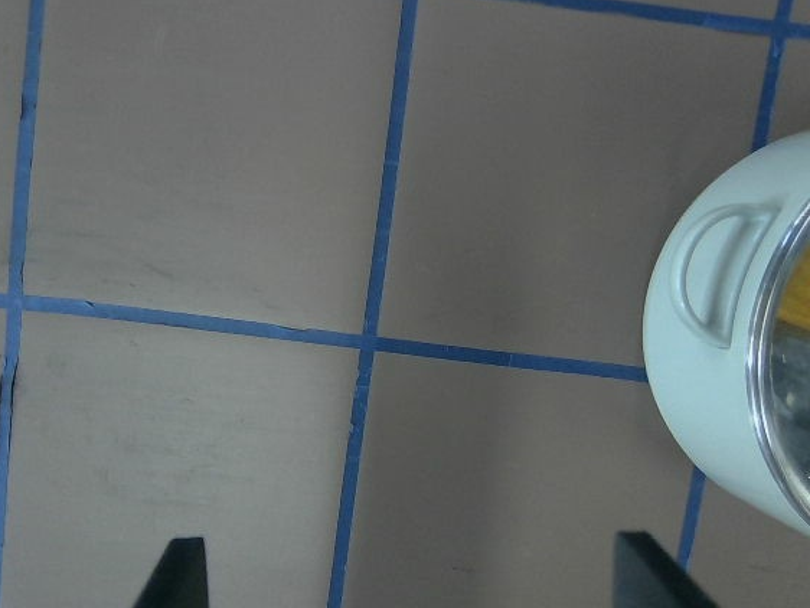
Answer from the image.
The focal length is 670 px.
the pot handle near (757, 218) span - 6.6 cm
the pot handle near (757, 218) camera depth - 34.0 cm
